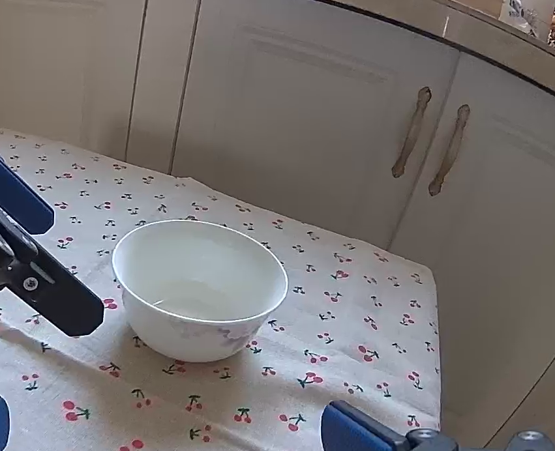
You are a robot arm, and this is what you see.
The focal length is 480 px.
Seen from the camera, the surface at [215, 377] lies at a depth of 0.285 m.
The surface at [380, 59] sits 0.642 m from the camera.
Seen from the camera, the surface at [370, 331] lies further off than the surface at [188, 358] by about 0.098 m.
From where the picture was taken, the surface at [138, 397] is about 0.254 m away.
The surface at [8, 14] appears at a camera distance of 0.732 m.
